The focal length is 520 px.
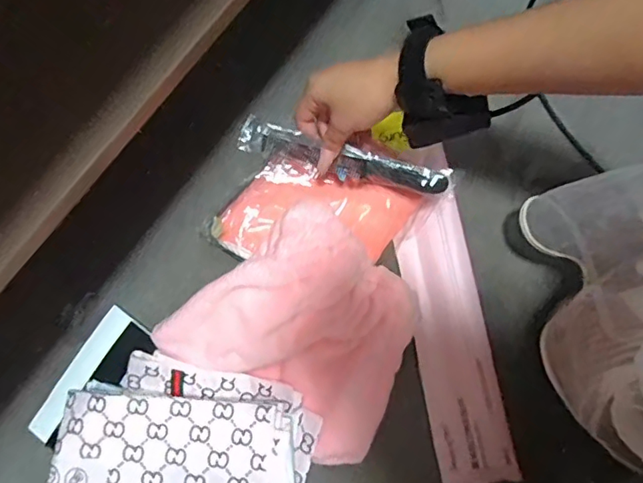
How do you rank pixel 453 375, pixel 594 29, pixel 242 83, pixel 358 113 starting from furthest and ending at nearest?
pixel 242 83 → pixel 453 375 → pixel 358 113 → pixel 594 29

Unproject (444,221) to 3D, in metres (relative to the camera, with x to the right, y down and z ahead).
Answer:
(0.128, -0.021, 0.542)

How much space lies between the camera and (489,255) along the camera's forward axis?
53.9cm

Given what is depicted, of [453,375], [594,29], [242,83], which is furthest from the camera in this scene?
[242,83]

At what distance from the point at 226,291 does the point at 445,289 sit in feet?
0.734

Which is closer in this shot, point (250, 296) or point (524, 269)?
point (250, 296)

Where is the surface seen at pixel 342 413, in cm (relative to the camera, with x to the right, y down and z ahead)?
(1.9, 14.8, 46.1)

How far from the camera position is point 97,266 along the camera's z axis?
1.798 ft

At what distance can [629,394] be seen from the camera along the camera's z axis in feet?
1.045

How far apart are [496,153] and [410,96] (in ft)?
0.677

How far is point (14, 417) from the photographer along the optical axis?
0.528m

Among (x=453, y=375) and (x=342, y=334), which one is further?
(x=453, y=375)

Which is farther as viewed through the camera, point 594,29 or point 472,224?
point 472,224

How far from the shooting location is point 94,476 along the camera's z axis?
16.67 inches

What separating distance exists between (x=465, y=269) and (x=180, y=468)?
12.55 inches

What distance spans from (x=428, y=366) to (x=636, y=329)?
216 mm

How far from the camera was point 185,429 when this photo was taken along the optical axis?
1.396 feet

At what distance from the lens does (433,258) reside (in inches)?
21.15

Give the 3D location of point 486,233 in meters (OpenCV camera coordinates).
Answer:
(0.172, -0.009, 0.543)

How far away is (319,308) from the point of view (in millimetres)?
449

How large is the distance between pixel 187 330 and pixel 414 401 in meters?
0.227

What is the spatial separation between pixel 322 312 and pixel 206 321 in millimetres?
100

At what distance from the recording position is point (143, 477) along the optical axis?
1.386 ft
